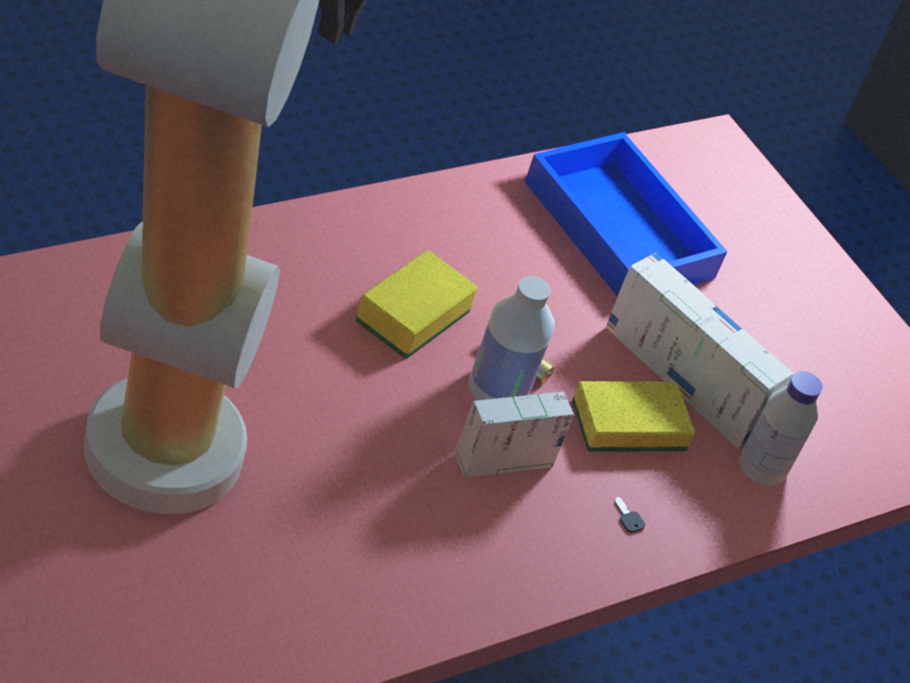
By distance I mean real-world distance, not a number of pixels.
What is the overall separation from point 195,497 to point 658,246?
63.4cm

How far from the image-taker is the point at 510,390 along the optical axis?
1.805 metres

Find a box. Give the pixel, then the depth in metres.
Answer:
(514, 434), 1.730 metres

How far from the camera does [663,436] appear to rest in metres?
1.818

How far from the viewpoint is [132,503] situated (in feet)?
5.383

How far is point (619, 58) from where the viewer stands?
359.2 cm

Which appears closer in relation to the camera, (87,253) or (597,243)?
(87,253)

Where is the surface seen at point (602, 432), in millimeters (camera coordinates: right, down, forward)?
(138, 85, 1797)

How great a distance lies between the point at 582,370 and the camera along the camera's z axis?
188.8cm

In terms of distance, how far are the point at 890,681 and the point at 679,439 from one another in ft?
3.433

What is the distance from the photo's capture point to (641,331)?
1.899 m

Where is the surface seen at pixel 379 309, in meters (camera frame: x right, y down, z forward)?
(-0.072, -0.030, 1.831)

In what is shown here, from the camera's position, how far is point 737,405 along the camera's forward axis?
1.839 metres

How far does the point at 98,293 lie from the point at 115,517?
266 millimetres

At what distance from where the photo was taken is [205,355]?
4.992 feet

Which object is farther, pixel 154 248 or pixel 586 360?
pixel 586 360

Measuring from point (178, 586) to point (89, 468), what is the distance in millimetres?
139

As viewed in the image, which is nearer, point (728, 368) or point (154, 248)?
point (154, 248)
